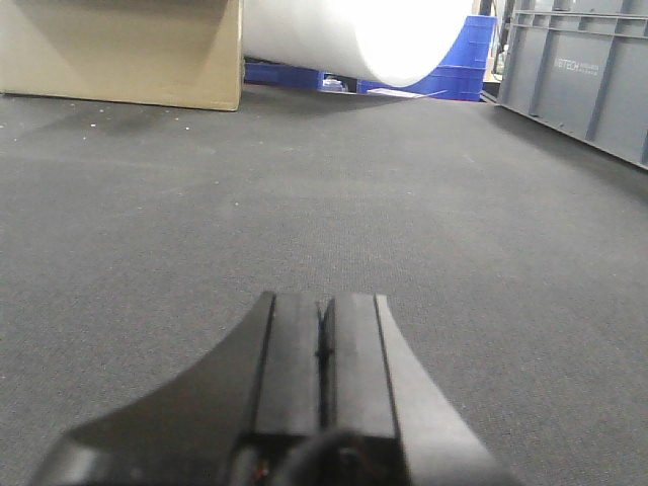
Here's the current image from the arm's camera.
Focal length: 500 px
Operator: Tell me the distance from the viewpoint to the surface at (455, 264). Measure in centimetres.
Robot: Somewhere near 45.8 centimetres.
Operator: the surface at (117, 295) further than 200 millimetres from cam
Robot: Yes.
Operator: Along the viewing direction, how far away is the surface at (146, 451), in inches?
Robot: I'd say 2.3 inches.
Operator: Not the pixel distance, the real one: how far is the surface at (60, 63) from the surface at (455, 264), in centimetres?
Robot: Roughly 83.3 centimetres in a straight line.
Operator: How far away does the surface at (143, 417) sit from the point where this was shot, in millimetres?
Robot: Estimated at 67 millimetres.
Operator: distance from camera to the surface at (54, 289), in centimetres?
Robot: The depth is 37.0 centimetres.
